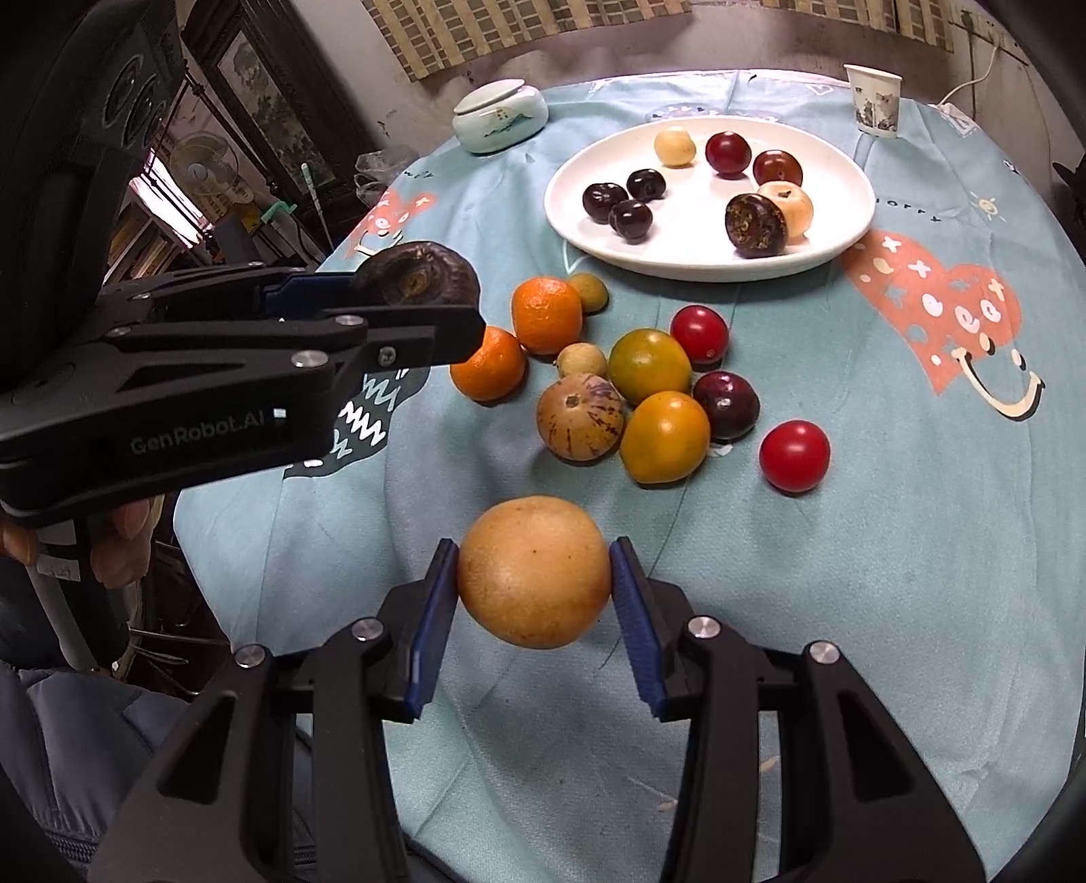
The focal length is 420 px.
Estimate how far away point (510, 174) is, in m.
0.400
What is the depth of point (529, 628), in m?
0.102
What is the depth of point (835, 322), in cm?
18.4
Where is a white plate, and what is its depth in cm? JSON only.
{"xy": [687, 243], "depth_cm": 24.5}
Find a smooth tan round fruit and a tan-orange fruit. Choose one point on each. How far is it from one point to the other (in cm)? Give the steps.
Smooth tan round fruit: at (533, 568), depth ~ 10.3 cm
Tan-orange fruit: at (492, 372), depth ~ 22.8 cm
Gap across the image ~ 7.5 cm
Depth gap = 22.8 - 10.3 = 12.5 cm
Distance = sqrt(gap across the image**2 + depth gap**2) = sqrt(7.5**2 + 12.5**2) = 14.6 cm
